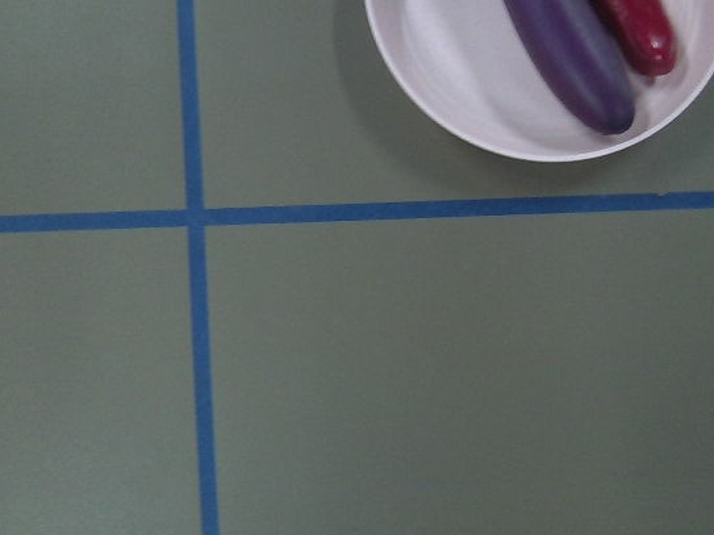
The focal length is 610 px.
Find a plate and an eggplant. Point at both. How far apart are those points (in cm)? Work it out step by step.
Plate: at (446, 37), depth ≈ 35.1 cm
Eggplant: at (568, 44), depth ≈ 32.2 cm
Gap in the image plane ≈ 6.4 cm
Depth gap = 35.1 − 32.2 = 2.9 cm
Straight-line distance = √(gap in the image plane² + depth gap²) = √(6.4² + 2.9²) = 7.0 cm
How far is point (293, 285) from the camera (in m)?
0.353
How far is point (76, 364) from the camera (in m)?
0.354
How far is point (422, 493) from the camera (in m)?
0.352
